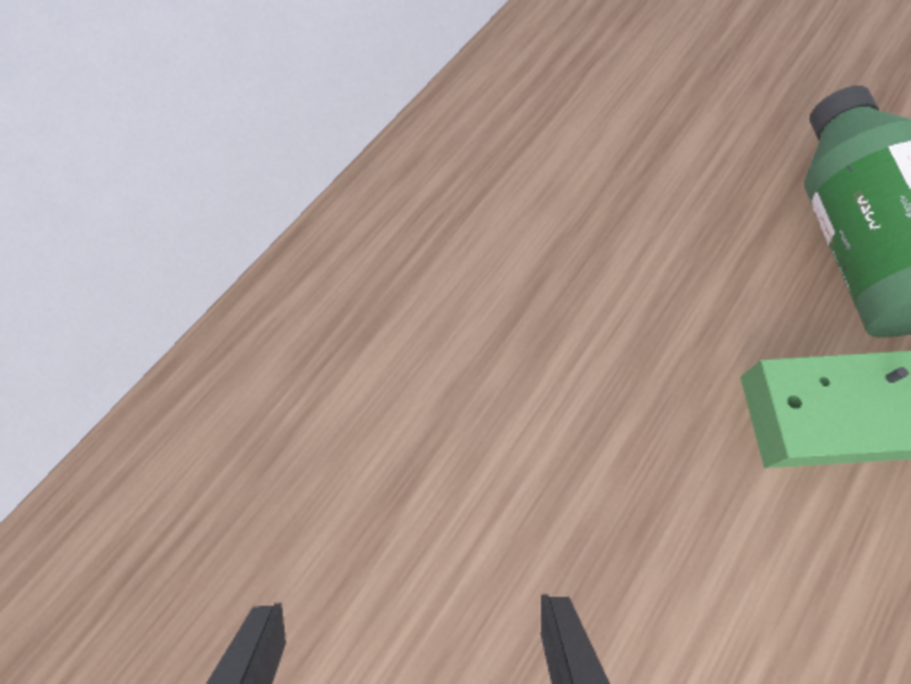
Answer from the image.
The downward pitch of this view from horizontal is 67 deg.
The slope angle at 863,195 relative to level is 55 deg.
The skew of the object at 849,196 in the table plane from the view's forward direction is 3 deg.
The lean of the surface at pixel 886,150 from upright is 66 deg.
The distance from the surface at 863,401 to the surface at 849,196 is 0.10m.
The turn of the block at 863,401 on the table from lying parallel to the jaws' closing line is 2 deg.
